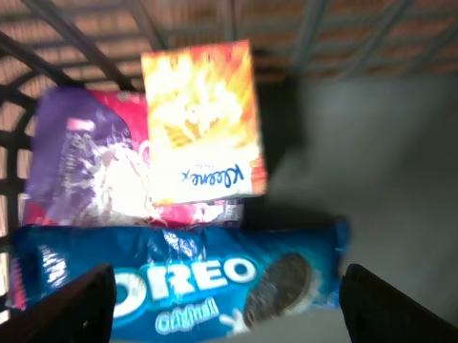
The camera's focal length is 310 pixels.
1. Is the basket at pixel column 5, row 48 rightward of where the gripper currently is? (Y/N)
N
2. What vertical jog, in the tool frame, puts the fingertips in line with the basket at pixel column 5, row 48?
It's 6.1cm up.
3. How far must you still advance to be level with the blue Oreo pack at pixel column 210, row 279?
I'd say 4.7cm.
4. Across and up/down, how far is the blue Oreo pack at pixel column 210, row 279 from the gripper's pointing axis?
Shift 0.7cm to the left and 4.7cm down.
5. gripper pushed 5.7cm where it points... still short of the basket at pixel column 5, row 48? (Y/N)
Y
